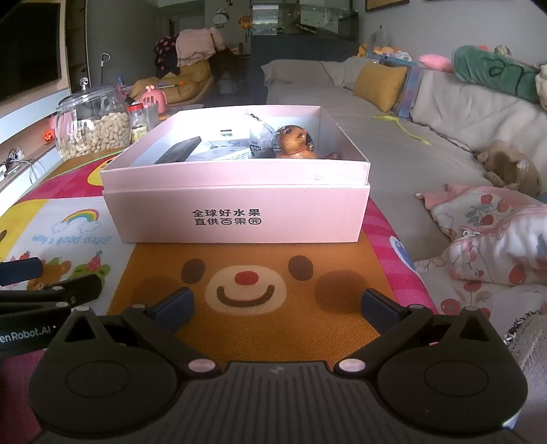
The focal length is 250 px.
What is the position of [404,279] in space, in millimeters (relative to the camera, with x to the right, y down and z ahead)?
(94, 36, 169)

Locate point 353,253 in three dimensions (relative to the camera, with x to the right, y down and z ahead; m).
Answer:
(0.058, 0.017, 0.187)

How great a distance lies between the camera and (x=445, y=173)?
18.95 inches

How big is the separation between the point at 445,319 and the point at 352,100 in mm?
1351

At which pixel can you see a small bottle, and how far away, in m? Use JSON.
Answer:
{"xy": [138, 125], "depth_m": 0.758}

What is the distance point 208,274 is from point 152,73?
478.8 centimetres

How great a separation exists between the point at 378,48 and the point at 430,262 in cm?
180.2

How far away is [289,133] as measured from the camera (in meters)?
0.21

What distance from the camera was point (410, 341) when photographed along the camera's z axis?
0.206 ft

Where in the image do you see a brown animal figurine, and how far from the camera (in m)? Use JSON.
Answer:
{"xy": [294, 145], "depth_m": 0.212}

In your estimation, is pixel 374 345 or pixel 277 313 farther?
pixel 277 313

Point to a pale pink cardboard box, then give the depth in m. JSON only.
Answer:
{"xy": [236, 219], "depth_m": 0.180}

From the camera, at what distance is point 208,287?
16.2 cm

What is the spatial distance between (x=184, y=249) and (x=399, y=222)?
30.1 centimetres

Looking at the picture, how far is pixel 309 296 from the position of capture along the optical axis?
15.7 centimetres

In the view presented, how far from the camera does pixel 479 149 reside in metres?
0.63

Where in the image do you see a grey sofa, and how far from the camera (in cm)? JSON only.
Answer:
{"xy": [393, 137], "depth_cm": 68.2}

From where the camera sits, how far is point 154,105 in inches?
36.29

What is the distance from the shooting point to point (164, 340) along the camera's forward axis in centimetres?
6.4

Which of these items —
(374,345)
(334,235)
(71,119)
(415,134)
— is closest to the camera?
(374,345)

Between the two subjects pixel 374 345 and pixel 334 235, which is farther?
pixel 334 235
